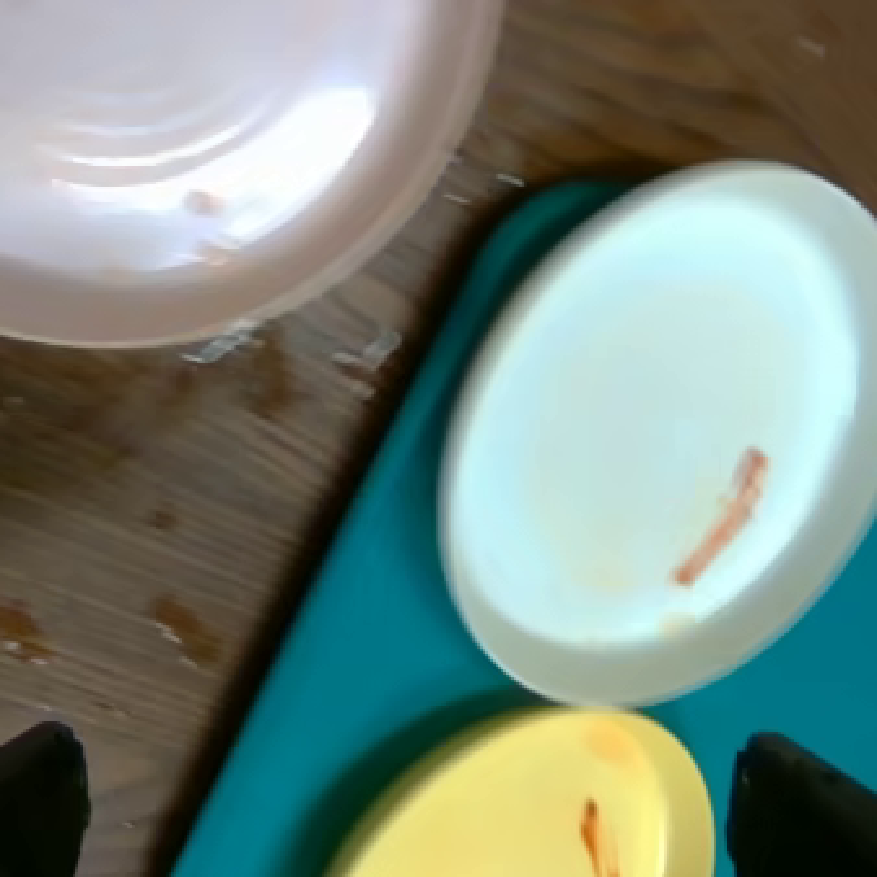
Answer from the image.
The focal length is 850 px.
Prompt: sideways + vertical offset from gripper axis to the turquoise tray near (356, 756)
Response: 1.7 centimetres left, 14.0 centimetres down.

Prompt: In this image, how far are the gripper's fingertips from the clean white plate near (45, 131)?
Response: ~16.7 centimetres.

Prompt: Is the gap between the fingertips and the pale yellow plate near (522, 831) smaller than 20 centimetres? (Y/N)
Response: N.

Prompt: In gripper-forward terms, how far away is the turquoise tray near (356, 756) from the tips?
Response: ~14.2 centimetres.

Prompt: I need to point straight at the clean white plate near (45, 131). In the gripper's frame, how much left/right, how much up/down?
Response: 8.2 centimetres left, 5.7 centimetres up.

